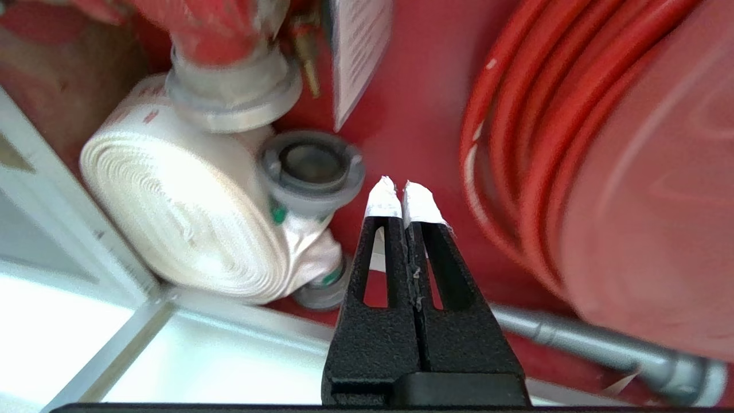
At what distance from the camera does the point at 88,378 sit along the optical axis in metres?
0.41

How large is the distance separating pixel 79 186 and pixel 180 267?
0.487 feet

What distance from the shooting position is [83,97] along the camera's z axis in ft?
1.15

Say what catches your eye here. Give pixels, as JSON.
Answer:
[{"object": "inspection card", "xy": [358, 51]}]

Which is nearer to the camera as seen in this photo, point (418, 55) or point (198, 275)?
point (418, 55)

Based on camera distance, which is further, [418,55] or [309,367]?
[309,367]

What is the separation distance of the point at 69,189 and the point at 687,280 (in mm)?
514

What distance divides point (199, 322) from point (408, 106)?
0.38 metres

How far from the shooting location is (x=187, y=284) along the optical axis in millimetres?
489

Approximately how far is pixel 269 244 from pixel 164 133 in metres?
0.15

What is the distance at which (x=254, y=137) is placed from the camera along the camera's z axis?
0.38m

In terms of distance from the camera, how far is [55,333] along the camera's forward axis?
513 mm

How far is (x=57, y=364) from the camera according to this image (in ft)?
1.61

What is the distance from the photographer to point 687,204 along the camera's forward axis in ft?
0.76

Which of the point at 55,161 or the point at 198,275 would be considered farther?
the point at 198,275

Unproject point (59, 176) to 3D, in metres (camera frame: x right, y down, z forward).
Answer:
(-0.275, -0.028, 0.328)

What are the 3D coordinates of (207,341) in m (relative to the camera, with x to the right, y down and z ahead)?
(-0.209, 0.171, 0.478)

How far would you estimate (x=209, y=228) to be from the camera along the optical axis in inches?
15.52
